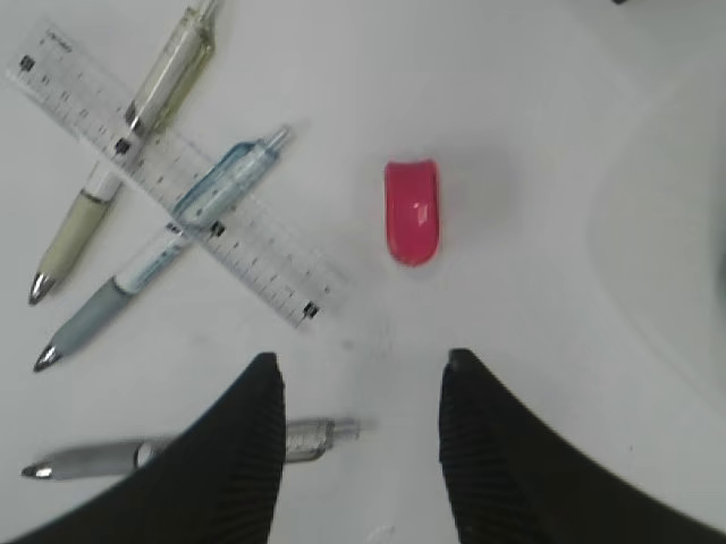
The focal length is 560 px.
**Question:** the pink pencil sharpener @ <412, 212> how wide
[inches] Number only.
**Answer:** 0.8

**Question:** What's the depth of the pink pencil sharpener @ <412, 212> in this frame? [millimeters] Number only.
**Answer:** 196

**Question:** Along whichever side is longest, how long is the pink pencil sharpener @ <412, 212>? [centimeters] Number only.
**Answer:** 3.8

